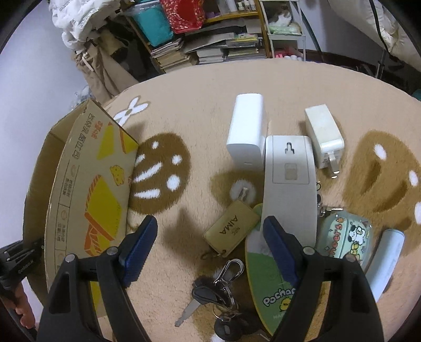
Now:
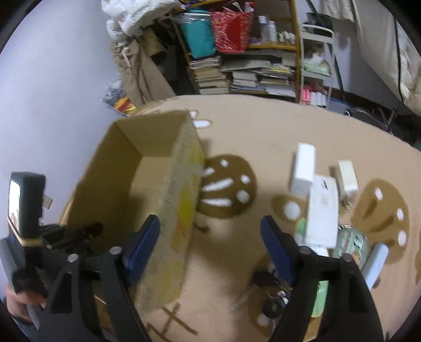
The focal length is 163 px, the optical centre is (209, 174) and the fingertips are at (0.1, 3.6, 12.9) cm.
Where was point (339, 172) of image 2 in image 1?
[309, 125]
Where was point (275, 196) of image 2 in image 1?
[217, 175]
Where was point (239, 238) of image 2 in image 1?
[171, 236]
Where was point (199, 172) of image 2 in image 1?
[128, 162]
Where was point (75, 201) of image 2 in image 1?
[25, 216]
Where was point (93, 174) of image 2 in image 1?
[36, 187]
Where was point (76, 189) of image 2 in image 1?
[24, 204]
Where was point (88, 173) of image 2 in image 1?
[32, 187]
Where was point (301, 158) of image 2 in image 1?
[239, 113]
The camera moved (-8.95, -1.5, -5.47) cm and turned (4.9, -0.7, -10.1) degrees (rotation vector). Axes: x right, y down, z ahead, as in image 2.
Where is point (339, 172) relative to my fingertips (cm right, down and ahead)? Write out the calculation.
Match in image 1: (309, 125)
Lens distortion: too large to triangulate
Depth ≈ 18.1 cm
Right of the camera ≈ 18.9 cm
Down from the camera ≈ -0.3 cm
From the fingertips = (right, down, depth) − fingertips = (18.9, -0.3, 18.1) − (0.1, 3.6, 12.9) = (18.8, -3.9, 5.2) cm
If I closed now, would that point be between the fingertips? no
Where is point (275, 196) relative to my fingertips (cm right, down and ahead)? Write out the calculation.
Match in image 1: (217, 175)
Lens distortion: too large to triangulate
Depth ≈ 22.1 cm
Right of the camera ≈ 9.6 cm
Down from the camera ≈ 3.1 cm
From the fingertips = (right, down, depth) − fingertips = (9.6, 3.1, 22.1) − (0.1, 3.6, 12.9) = (9.5, -0.5, 9.2) cm
If I closed now, would that point be between the fingertips? no
